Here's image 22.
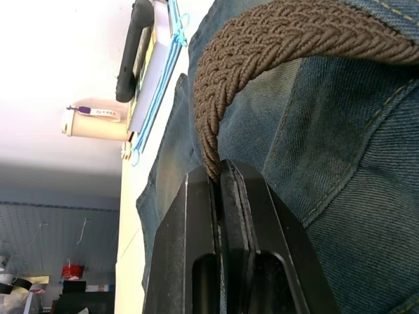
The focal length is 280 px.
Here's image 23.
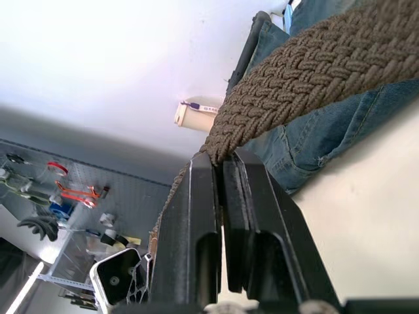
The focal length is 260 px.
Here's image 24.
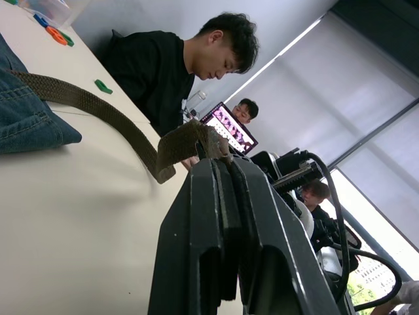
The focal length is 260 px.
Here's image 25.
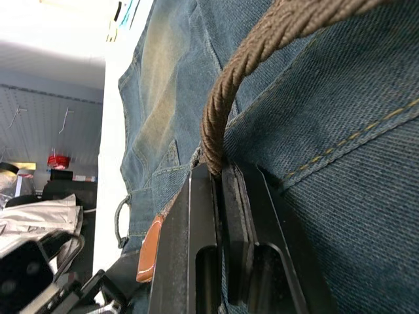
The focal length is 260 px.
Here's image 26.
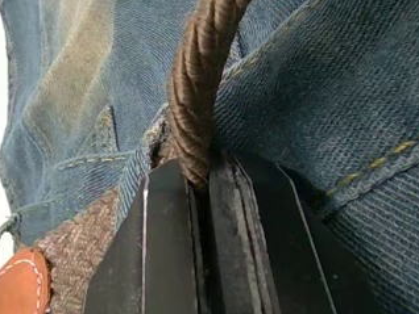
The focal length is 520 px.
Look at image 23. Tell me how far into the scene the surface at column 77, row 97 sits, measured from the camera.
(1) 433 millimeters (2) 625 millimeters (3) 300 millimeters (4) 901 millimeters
4

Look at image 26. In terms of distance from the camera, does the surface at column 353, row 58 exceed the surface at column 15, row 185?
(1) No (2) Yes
1

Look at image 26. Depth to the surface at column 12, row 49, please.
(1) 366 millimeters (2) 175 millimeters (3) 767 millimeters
1

